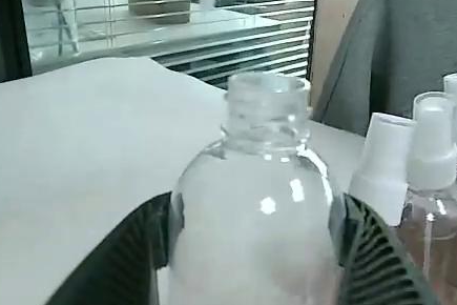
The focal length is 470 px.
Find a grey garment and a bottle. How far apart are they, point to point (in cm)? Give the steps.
Grey garment: pixel (433, 17), depth: about 49.4 cm
Bottle: pixel (257, 206), depth: about 11.5 cm
Difference across the image: about 23.2 cm
Depth difference = 49.4 - 11.5 = 37.9 cm
Total distance = sqrt(difference across the image^2 + depth difference^2) = sqrt(23.2^2 + 37.9^2) = 44.4 cm
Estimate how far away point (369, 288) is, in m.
0.098
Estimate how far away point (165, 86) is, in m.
0.666
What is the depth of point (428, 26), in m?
0.502
